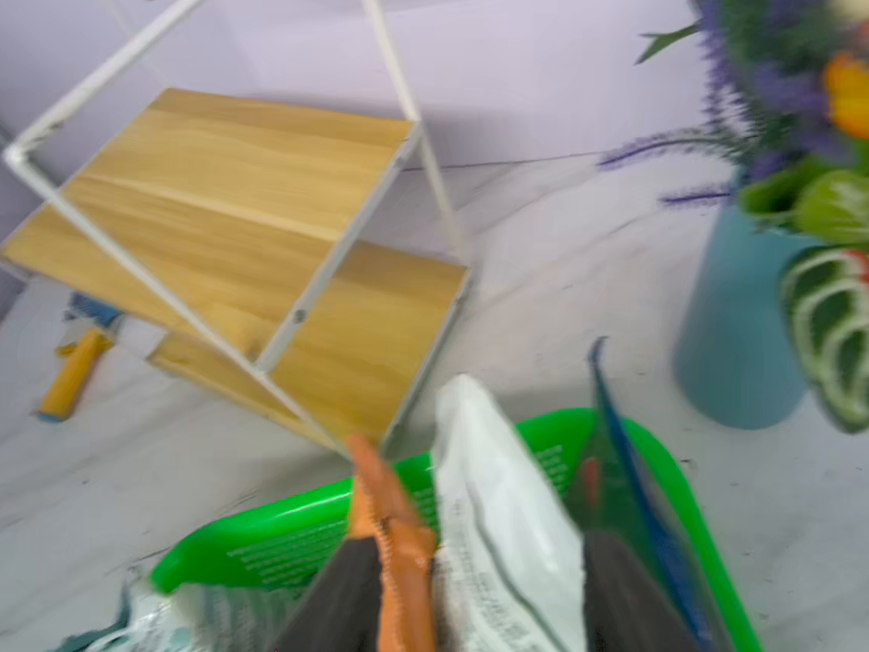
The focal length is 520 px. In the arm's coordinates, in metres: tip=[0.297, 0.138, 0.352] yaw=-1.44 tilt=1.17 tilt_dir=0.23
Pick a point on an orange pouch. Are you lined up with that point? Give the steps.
Orange pouch: at (401, 583)
Spot straight below the gripper: (547, 641)
Gap right in the image ≈ -0.081 m
Gap up in the image ≈ 0.033 m
Image right, in the arm's axes = (cos(yaw), sin(yaw)) = (cos(-1.44), sin(-1.44)) = (0.130, -0.991)
Image up, in the arm's axes = (-sin(yaw), cos(yaw)) = (0.991, 0.130)
Move = gap right · image right + gap up · image up = -0.081 · (0.130, -0.991) + 0.033 · (0.991, 0.130) = (0.022, 0.085) m
Goal = tip + move = (0.297, 0.138) + (0.022, 0.085) = (0.319, 0.223) m
Distance to move = √(0.022² + 0.085²) = 0.088 m
Lined up (within 0.02 m)? 0.088 ≥ 0.02, so no
